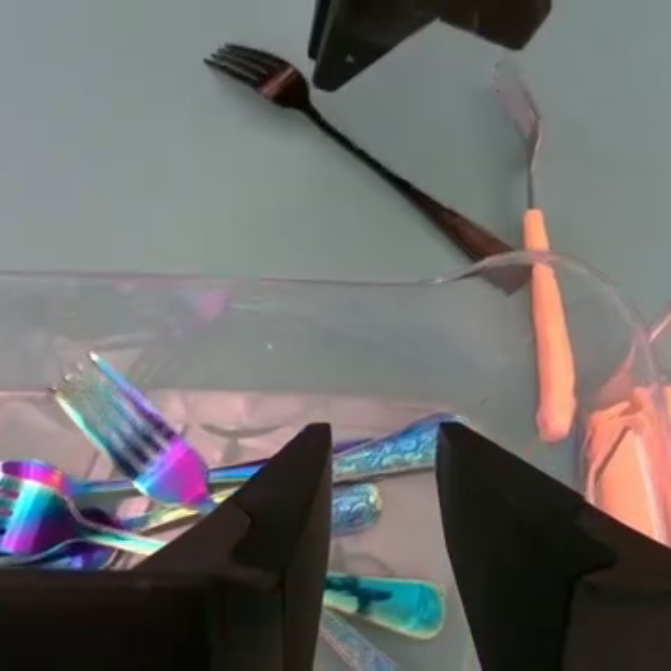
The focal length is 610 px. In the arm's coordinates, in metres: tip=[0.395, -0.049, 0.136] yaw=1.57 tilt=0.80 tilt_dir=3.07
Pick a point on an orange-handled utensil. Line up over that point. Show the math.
Orange-handled utensil: at (541, 306)
Going straight down, the gripper lands at: (325, 545)
Error right in the picture ≈ 0.100 m
Error up in the picture ≈ 0.106 m
Picture right, in the arm's axes = (cos(yaw), sin(yaw)) = (cos(1.57), sin(1.57)) = (0.001, 1.000)
Picture up, in the arm's axes = (-sin(yaw), cos(yaw)) = (-1.000, 0.001)
Move = error right × picture right + error up × picture up = 0.100 × (0.001, 1.000) + 0.106 × (-1.000, 0.001) = (-0.106, 0.100) m
Target = tip + move = (0.395, -0.049) + (-0.106, 0.100) = (0.289, 0.051) m
Length of the move = √((-0.106)² + 0.100²) = 0.146 m
Lined up before the move (within 0.02 m)? 0.146 ≥ 0.02, so no
